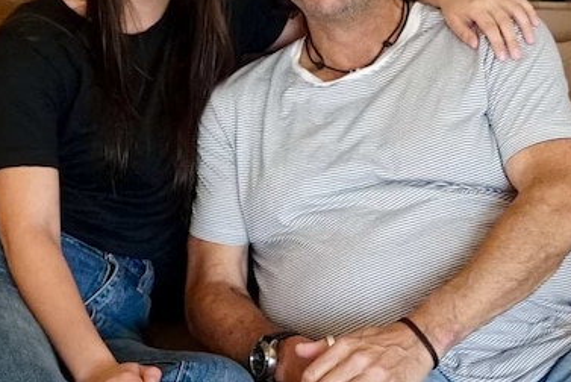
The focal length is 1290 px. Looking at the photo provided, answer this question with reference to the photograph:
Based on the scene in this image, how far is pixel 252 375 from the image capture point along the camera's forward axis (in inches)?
67.2

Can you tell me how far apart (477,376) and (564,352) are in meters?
0.13

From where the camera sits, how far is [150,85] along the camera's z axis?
6.02ft

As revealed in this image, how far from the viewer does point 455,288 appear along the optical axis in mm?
1609

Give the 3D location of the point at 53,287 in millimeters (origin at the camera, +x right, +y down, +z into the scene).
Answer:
(-294, 122, 1638)

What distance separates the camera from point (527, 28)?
178 centimetres

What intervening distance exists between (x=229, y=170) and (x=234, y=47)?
0.67 feet

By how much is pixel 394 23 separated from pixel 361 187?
268 millimetres

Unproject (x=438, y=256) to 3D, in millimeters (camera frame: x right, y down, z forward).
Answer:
(204, 88, 1708)

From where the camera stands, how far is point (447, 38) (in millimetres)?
1817

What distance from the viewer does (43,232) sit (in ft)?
5.44

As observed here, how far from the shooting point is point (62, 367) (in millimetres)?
1661

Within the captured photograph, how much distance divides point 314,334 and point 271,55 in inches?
17.1

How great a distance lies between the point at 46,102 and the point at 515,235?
2.09ft

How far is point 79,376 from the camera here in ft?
5.26

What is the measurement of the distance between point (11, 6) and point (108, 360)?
2.40 ft

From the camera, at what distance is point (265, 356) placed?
5.44 ft

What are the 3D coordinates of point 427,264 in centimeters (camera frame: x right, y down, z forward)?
(19, 10, 170)
